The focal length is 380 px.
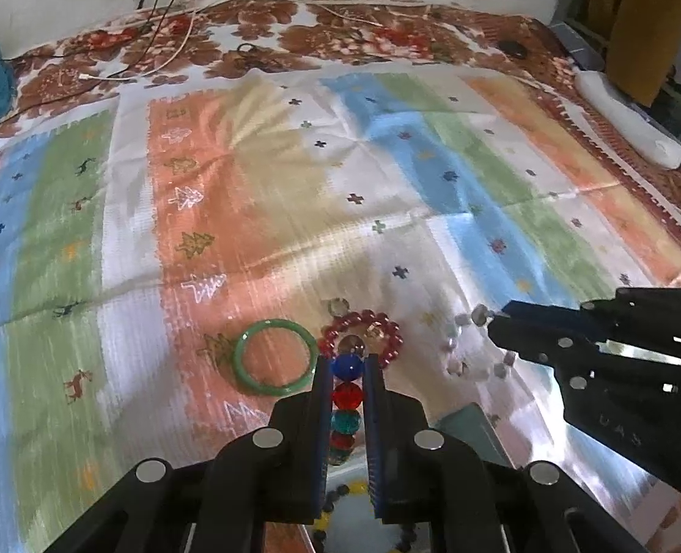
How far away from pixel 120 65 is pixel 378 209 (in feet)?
2.050

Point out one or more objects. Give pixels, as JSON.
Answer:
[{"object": "clear bead bracelet", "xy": [469, 348]}]

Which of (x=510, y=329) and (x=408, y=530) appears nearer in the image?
(x=510, y=329)

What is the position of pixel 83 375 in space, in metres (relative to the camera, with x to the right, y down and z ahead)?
(-0.221, 0.085, 0.260)

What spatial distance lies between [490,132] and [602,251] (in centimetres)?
28.9

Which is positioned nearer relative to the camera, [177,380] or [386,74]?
[177,380]

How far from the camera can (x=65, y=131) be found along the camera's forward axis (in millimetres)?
459

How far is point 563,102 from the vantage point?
2.551ft

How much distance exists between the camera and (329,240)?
1.247 ft

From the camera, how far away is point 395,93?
622mm

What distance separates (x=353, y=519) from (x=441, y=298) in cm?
22.3

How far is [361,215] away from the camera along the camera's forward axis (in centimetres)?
41.7

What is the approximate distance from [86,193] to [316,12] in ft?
2.282

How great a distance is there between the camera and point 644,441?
8.3cm

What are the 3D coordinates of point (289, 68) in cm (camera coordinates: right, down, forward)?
(-9.9, -39.9, 64.0)

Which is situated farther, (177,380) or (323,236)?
(323,236)

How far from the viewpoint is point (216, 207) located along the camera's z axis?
401mm

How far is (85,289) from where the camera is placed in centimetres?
31.0
